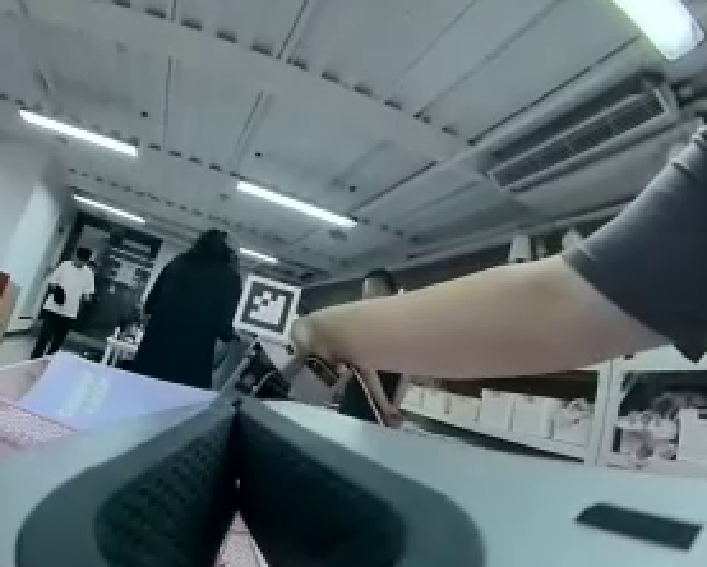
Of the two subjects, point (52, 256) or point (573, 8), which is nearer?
point (573, 8)

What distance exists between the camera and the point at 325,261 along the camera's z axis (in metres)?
5.120

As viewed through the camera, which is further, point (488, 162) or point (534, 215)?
point (534, 215)

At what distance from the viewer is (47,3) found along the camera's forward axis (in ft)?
4.803

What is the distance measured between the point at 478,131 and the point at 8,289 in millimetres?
5246

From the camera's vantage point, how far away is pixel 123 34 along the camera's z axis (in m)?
1.726

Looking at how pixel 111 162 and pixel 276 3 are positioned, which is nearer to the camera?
pixel 276 3

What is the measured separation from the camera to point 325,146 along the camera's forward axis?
3106 millimetres

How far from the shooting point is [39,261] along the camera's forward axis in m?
3.915

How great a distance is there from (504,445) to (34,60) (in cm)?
449.3

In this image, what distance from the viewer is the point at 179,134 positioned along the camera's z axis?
317.8 centimetres

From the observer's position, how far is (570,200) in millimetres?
2723

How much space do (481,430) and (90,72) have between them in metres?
3.899

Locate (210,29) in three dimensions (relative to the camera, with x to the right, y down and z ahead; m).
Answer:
(-0.797, -1.549, 1.903)

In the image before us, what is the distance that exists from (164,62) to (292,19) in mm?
1085

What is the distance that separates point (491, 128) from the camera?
258.7cm

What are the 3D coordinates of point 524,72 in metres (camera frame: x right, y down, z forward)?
(1.033, -1.142, 2.022)
